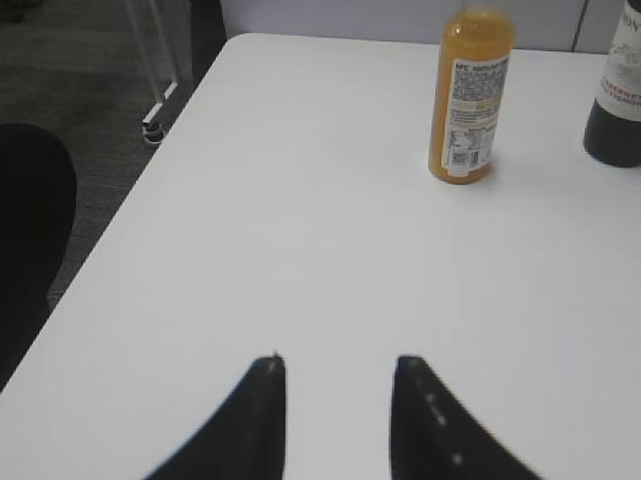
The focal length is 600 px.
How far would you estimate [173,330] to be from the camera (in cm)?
42.0

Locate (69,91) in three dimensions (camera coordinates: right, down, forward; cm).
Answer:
(-77.0, -45.6, 186.6)

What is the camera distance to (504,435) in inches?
14.18

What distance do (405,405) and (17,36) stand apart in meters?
2.39

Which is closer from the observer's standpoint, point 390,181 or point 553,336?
point 553,336

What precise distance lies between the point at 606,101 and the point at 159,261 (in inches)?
15.01

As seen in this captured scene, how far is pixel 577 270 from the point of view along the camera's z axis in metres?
0.45

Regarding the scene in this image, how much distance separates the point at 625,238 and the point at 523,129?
15.1 cm

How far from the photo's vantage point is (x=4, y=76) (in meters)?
1.93

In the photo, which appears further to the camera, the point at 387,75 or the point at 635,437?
the point at 387,75

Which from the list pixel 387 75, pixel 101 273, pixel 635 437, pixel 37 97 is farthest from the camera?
pixel 37 97

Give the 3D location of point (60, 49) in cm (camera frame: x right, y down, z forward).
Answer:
(-87.1, -63.9, 204.6)

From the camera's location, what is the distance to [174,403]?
0.38 metres

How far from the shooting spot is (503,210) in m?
0.49

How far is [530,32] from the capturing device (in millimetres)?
643

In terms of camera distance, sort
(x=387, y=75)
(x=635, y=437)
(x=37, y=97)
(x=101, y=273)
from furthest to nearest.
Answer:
1. (x=37, y=97)
2. (x=387, y=75)
3. (x=101, y=273)
4. (x=635, y=437)

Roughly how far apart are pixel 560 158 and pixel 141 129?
141.6 cm

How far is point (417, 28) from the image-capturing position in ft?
2.19

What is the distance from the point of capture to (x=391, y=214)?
494 mm

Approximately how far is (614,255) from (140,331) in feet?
1.16

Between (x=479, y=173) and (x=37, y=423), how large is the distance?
37.9cm

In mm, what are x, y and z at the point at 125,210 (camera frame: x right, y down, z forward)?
(-163, -25, 507)

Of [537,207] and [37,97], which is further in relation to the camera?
[37,97]
